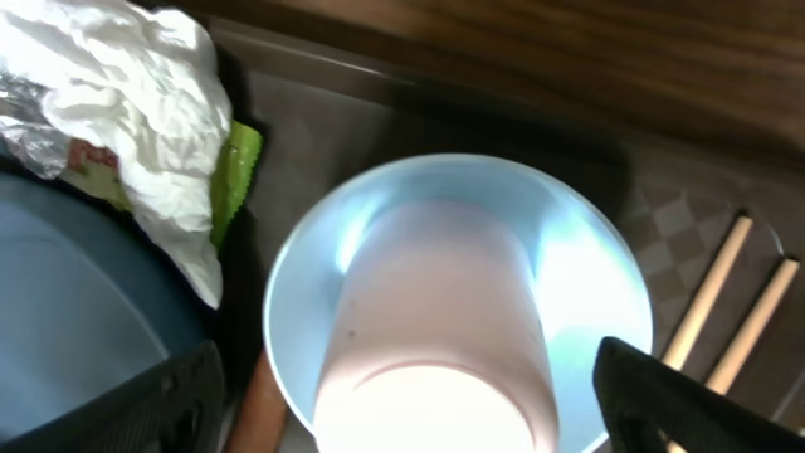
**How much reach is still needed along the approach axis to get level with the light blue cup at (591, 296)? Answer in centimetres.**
The light blue cup at (591, 296) is 3.7 centimetres ahead.

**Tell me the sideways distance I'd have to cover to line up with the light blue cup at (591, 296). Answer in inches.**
It's 2.4 inches to the right.

